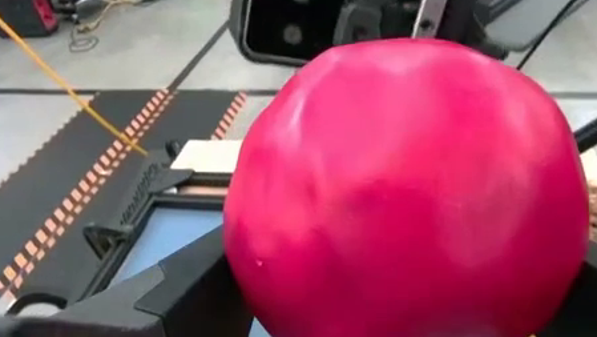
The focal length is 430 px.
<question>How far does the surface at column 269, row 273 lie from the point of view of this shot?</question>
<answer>approx. 0.065m</answer>
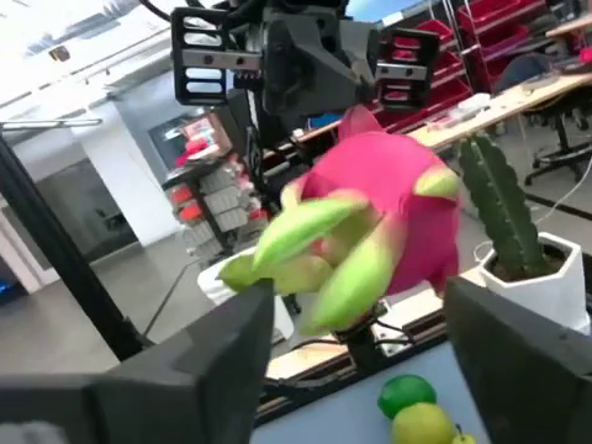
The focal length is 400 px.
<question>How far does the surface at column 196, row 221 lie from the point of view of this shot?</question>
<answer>approx. 2.739m</answer>
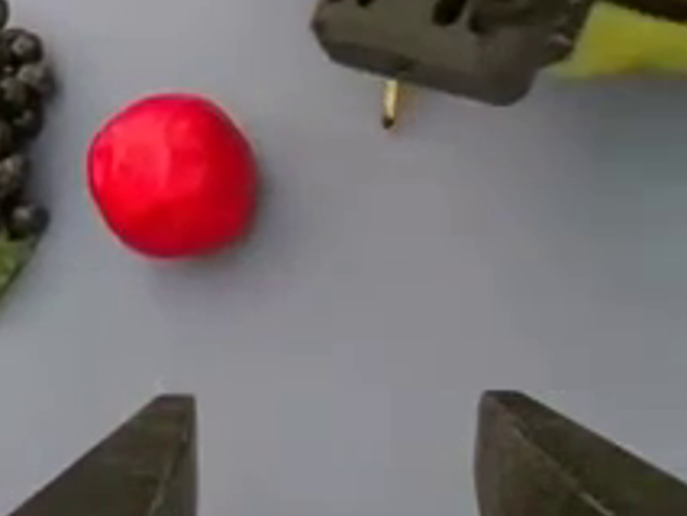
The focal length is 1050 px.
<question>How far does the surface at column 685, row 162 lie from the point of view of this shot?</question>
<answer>approx. 0.366m</answer>
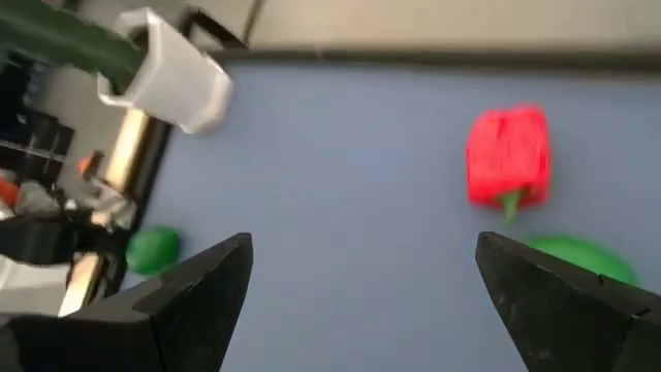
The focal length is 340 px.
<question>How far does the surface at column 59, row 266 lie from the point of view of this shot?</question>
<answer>approx. 0.506m</answer>
